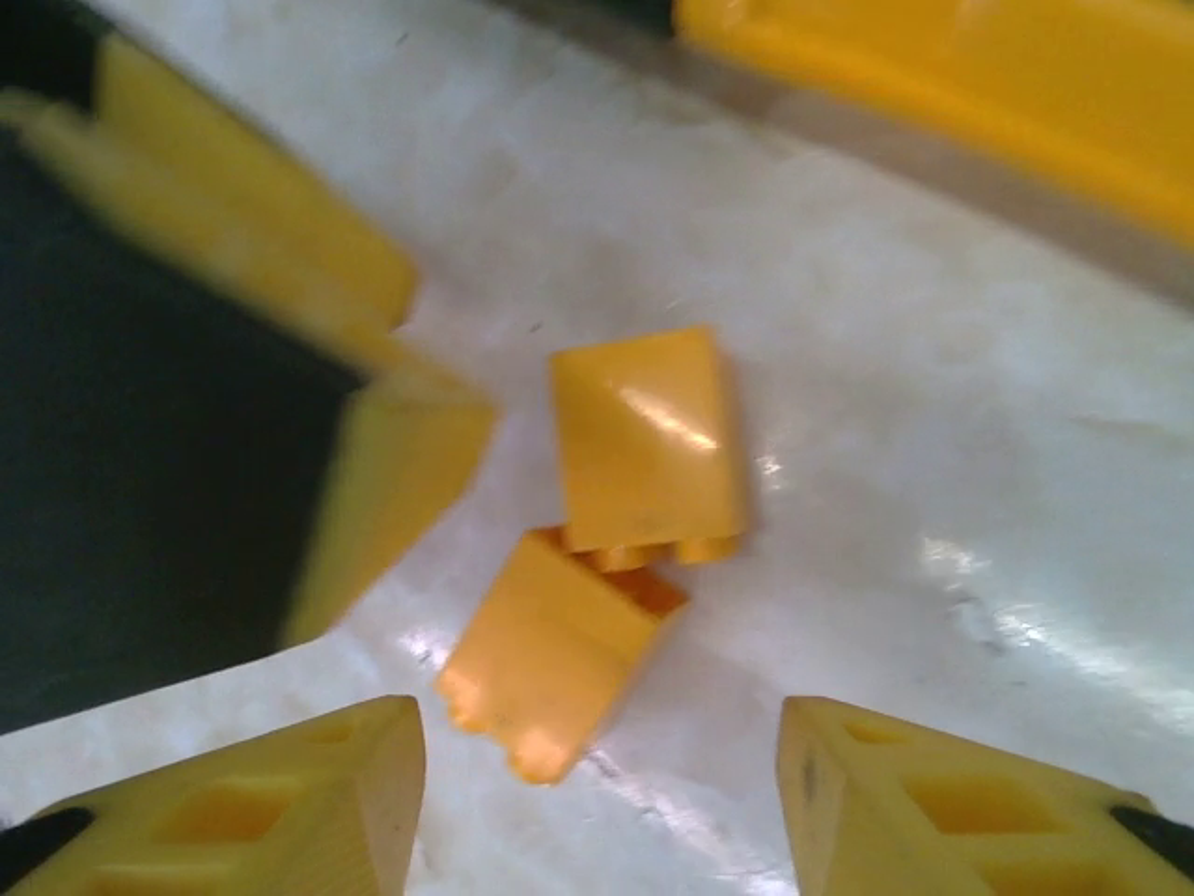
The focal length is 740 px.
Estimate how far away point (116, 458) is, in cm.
6.3
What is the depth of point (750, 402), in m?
0.161
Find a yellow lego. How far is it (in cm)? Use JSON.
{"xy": [562, 635], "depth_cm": 13.8}
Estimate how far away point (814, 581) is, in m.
0.155
